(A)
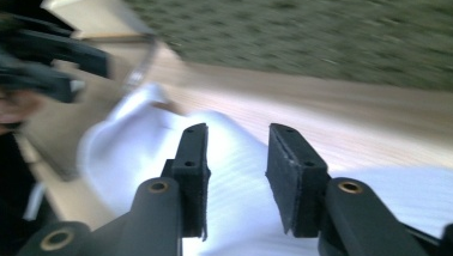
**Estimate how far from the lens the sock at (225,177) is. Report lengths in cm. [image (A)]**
16.5 centimeters.

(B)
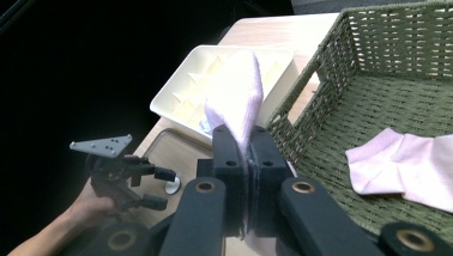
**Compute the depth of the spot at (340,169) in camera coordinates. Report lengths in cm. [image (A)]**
14.0 centimeters.

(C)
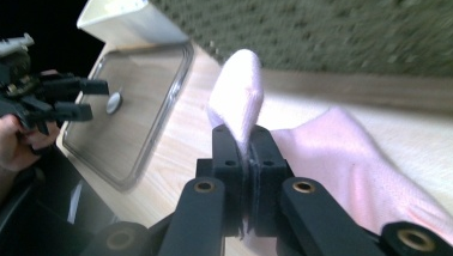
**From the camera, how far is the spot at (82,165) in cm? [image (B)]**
128.7 centimeters.

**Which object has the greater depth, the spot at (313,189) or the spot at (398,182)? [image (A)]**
The spot at (398,182).

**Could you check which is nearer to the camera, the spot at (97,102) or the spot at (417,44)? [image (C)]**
The spot at (417,44).

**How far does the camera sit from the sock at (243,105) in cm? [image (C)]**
12.0 centimeters.

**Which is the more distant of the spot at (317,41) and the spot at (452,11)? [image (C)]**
The spot at (317,41).

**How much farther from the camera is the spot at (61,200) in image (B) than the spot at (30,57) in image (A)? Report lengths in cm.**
102.3 centimeters.

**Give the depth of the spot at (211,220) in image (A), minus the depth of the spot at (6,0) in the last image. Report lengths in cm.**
-81.2 centimeters.

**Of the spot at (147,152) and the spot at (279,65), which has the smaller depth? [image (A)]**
The spot at (279,65).

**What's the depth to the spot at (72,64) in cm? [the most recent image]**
116.7 centimeters.

